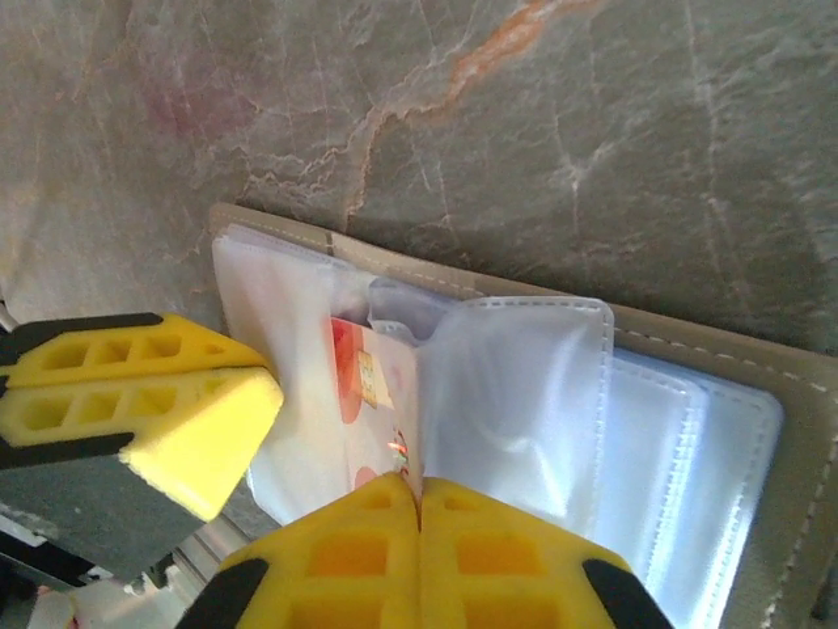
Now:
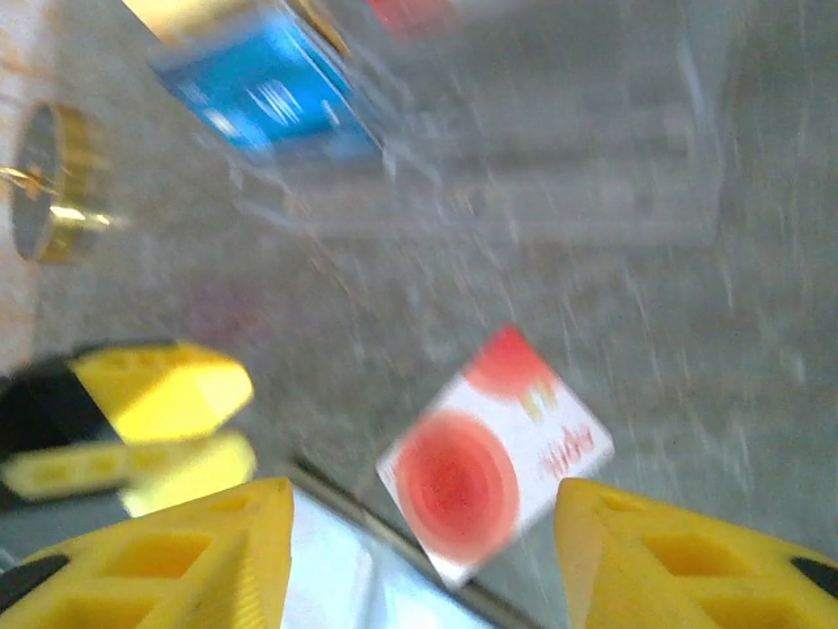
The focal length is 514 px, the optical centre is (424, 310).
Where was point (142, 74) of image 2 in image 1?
out of view
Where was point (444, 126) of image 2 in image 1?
out of view
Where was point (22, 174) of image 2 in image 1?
out of view
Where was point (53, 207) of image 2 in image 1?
out of view
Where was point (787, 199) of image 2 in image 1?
out of view
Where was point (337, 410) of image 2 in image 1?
[289, 83]
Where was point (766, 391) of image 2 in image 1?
out of view
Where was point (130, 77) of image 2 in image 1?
out of view
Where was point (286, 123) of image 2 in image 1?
out of view
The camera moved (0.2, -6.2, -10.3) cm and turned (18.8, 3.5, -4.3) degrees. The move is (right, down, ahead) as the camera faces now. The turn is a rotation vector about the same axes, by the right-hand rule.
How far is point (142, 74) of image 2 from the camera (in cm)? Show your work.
In image 1: out of view, so can't triangulate
Estimated depth ≈ 39.1 cm
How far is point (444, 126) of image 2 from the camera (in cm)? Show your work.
In image 1: out of view, so can't triangulate
Estimated depth ≈ 20.0 cm
